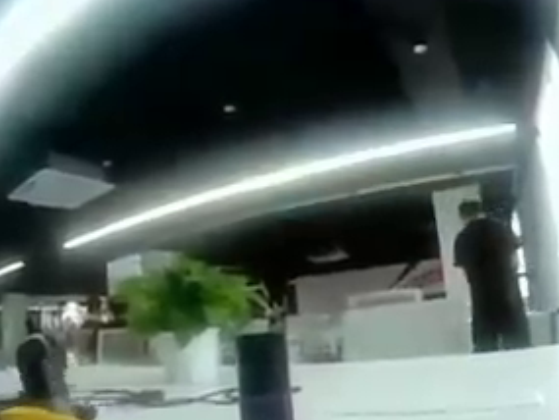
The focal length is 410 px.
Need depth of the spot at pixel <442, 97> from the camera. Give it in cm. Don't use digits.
Three hundred twenty-one centimetres
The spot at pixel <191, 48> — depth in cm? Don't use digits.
Two hundred fifty-one centimetres
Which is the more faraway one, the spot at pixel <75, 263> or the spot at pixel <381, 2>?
The spot at pixel <75, 263>
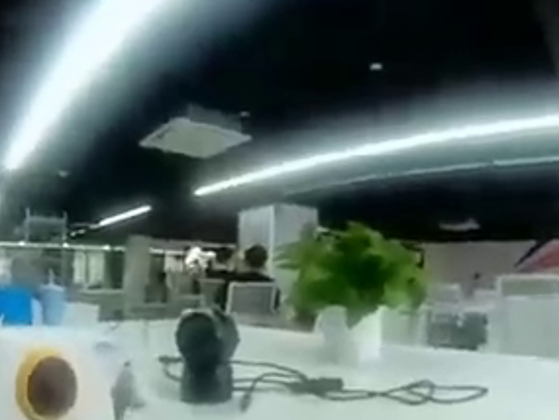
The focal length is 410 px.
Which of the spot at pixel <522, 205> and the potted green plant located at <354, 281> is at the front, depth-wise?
The potted green plant located at <354, 281>
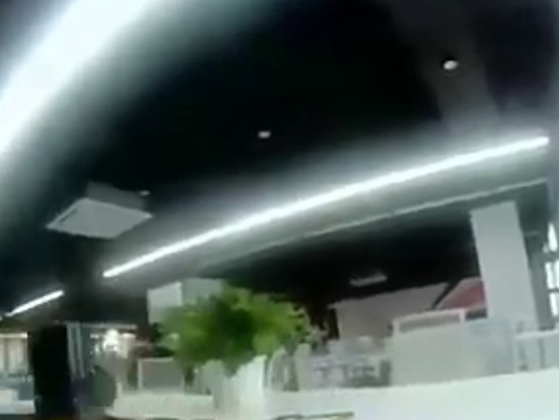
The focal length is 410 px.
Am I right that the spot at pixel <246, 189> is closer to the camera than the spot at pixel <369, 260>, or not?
Yes
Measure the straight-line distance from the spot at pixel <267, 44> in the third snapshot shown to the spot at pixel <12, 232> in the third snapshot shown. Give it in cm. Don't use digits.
Three hundred fifty-one centimetres
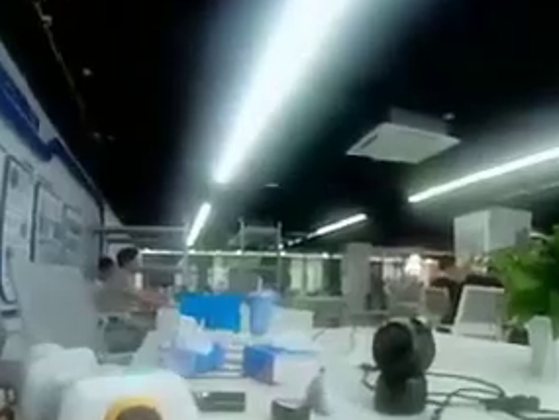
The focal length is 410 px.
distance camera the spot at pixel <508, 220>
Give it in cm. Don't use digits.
Four hundred fifty-nine centimetres
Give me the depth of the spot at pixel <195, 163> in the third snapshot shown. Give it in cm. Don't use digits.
Three hundred fifty-nine centimetres
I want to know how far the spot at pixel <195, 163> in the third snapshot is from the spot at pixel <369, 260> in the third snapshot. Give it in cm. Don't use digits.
Two hundred seventy centimetres
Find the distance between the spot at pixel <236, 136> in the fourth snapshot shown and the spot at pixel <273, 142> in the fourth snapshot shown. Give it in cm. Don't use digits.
Forty-nine centimetres
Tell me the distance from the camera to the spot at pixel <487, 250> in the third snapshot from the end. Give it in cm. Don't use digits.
Four hundred sixty-two centimetres
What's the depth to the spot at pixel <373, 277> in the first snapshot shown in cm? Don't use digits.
Four hundred ninety-three centimetres
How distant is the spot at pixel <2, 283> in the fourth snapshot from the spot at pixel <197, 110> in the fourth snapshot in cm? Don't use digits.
Two hundred thirty-two centimetres
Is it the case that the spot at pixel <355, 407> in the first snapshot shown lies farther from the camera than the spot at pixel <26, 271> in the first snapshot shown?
No
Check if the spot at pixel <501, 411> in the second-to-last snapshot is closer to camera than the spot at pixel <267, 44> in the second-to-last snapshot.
Yes
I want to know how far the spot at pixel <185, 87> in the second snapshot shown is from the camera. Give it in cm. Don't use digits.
Three hundred thirty centimetres
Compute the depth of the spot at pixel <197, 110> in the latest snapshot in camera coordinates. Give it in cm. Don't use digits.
Three hundred eighty-three centimetres
